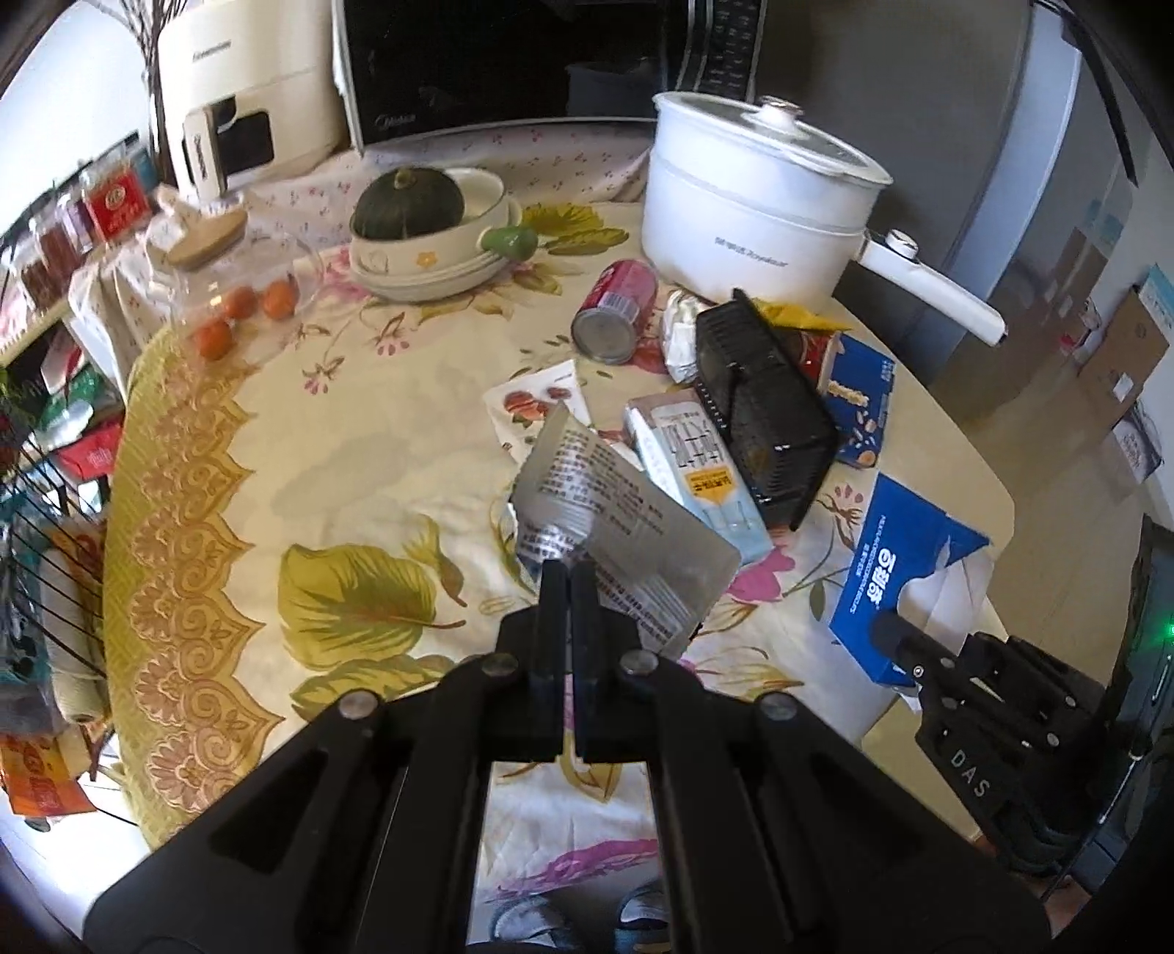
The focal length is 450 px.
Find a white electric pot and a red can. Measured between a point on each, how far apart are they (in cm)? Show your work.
White electric pot: pixel (760, 203), depth: about 28.5 cm
Red can: pixel (609, 326), depth: about 31.1 cm
Offset across the image: about 15.9 cm
Depth offset = 31.1 - 28.5 = 2.6 cm
Distance = sqrt(offset across the image^2 + depth offset^2) = sqrt(15.9^2 + 2.6^2) = 16.1 cm
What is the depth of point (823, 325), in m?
0.32
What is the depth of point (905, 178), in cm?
35.2
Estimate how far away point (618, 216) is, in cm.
48.2
